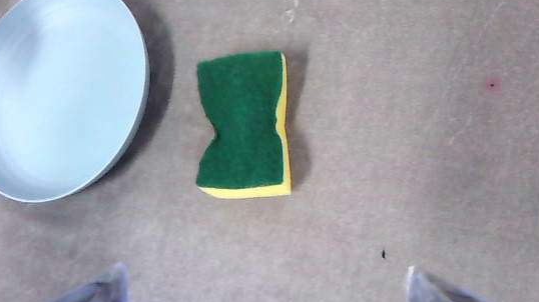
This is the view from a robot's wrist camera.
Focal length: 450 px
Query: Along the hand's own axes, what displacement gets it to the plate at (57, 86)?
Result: Head 19.4 cm to the left, 1.3 cm up and 31.0 cm forward.
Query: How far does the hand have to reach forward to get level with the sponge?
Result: Approx. 21.4 cm.
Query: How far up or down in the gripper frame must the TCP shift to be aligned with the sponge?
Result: The sponge is 2.7 cm up.
